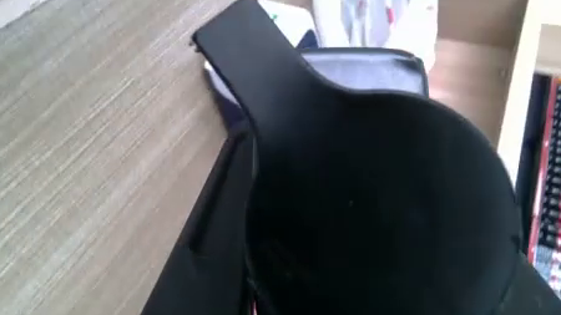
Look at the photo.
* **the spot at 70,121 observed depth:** 23.5 centimetres
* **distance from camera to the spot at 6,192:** 21.5 centimetres
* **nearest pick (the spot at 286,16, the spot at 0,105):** the spot at 0,105
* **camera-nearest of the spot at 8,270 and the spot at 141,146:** the spot at 8,270
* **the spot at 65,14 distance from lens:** 21.4 centimetres
